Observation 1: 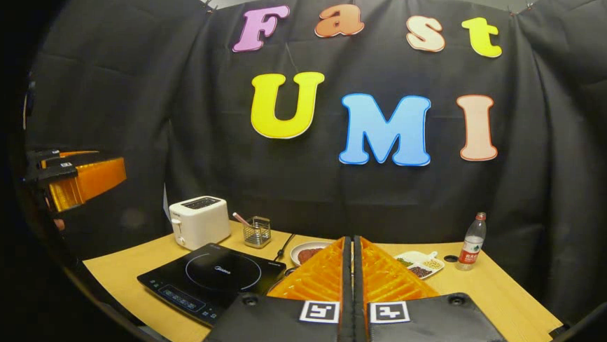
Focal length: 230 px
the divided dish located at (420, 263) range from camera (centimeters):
59.8
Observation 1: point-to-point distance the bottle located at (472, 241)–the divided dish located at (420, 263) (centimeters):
18.6
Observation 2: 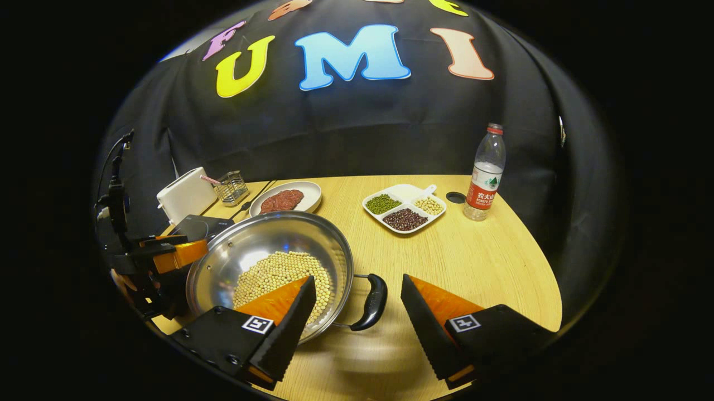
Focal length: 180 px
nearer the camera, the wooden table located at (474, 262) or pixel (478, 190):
wooden table located at (474, 262)
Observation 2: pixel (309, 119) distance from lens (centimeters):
52.5
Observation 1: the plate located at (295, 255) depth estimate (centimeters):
70.1
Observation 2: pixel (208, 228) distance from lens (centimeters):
30.9
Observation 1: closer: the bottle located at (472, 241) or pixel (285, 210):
bottle located at (472, 241)
